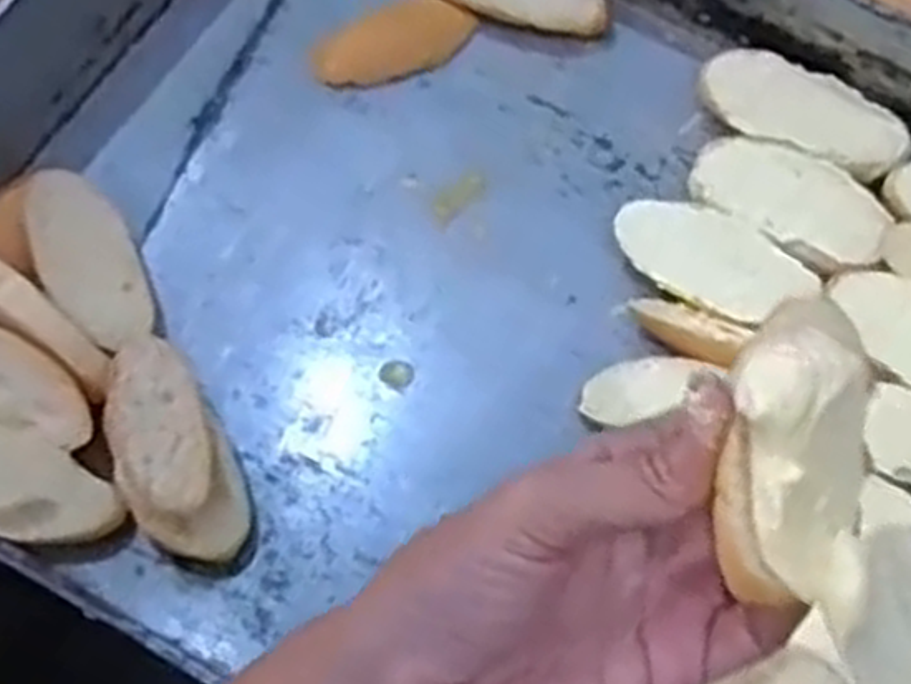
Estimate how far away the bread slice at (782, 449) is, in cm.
27.8
